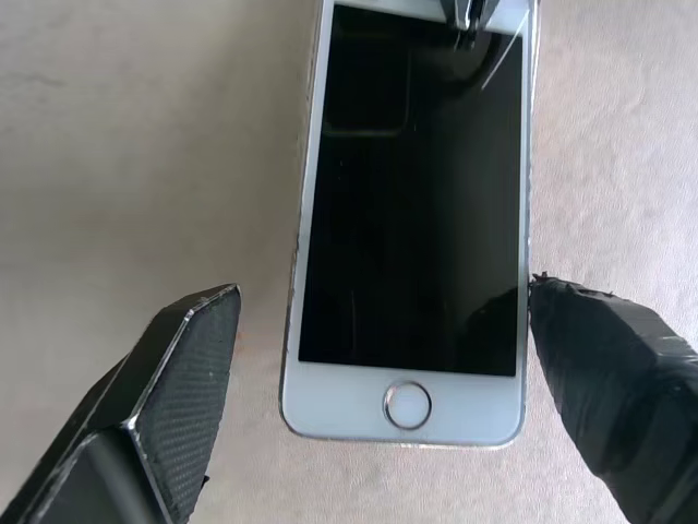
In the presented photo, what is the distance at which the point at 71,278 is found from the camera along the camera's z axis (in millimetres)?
104

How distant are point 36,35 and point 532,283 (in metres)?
0.135

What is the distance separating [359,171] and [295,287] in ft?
0.095

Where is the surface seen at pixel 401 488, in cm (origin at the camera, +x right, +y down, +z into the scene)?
(1.5, 5.9, 11.1)

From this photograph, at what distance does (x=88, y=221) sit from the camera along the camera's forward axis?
105 mm

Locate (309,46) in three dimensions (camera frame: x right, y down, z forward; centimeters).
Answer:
(-0.9, -5.7, 11.3)

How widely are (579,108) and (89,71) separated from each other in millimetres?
134

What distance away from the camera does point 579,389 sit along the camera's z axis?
7.6cm

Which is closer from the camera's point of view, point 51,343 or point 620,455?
point 620,455

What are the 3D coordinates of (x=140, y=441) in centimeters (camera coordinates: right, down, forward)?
(-2.7, 2.4, 5.6)

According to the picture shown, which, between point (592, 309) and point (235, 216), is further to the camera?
point (235, 216)

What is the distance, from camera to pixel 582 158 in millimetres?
124

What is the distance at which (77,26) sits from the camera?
0.106 metres

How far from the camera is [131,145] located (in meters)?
0.107

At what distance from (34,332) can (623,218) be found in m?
0.161

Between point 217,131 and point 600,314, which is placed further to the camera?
point 217,131

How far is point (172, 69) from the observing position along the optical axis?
0.110 m

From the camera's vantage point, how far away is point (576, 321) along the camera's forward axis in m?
0.080

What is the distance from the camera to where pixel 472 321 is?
9.5cm
